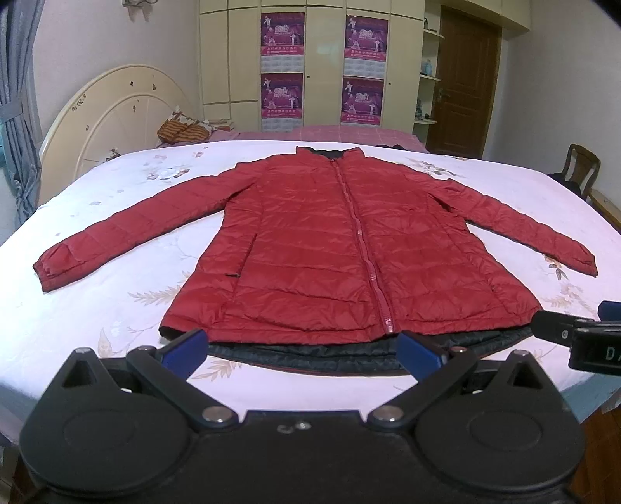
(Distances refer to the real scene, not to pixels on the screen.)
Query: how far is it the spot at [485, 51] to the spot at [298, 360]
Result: about 374 cm
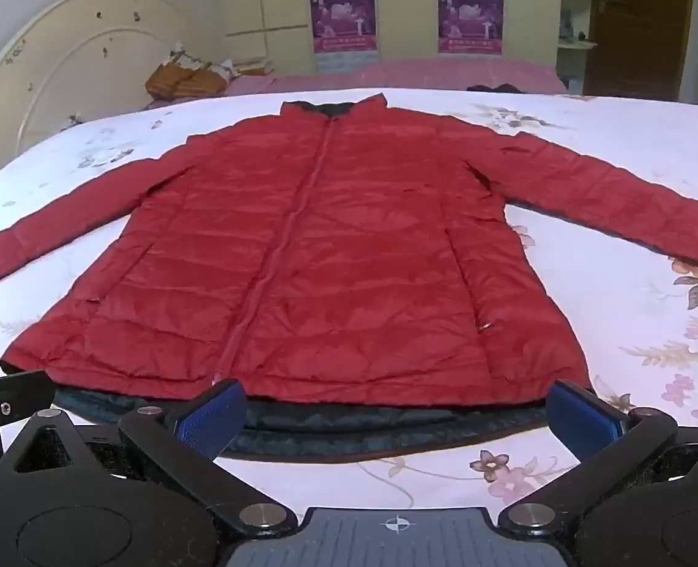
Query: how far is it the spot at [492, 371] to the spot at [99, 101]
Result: about 192 cm
